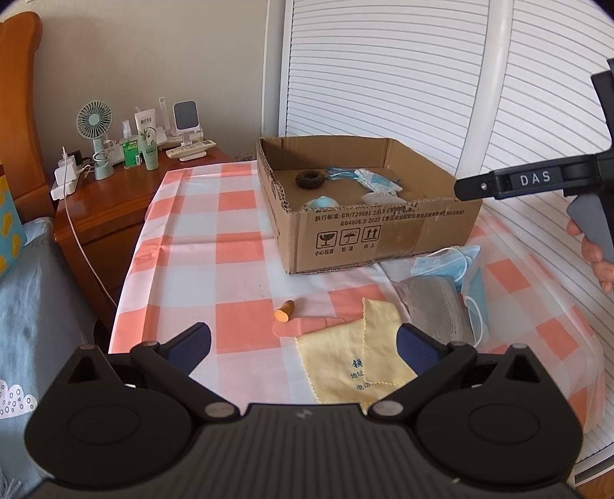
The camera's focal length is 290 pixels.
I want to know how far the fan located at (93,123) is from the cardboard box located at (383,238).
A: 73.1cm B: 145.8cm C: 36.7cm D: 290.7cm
A: 73.1cm

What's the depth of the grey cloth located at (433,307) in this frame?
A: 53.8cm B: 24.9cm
B: 24.9cm

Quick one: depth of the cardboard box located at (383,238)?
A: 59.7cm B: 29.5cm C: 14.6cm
B: 29.5cm

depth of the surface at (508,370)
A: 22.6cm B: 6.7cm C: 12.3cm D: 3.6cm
B: 6.7cm

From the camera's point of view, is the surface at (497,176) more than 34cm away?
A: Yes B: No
B: No

